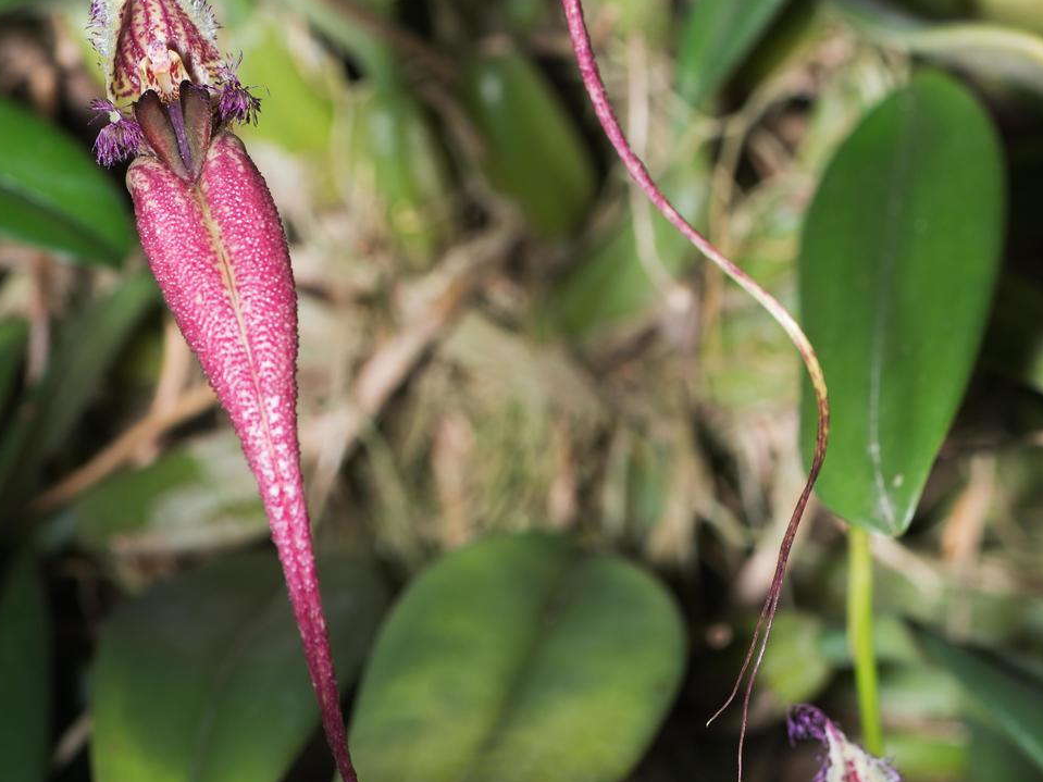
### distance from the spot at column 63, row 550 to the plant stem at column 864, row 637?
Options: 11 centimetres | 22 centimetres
11 centimetres

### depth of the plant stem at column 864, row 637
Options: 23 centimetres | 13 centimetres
23 centimetres

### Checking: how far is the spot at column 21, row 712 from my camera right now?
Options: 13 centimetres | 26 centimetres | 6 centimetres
26 centimetres

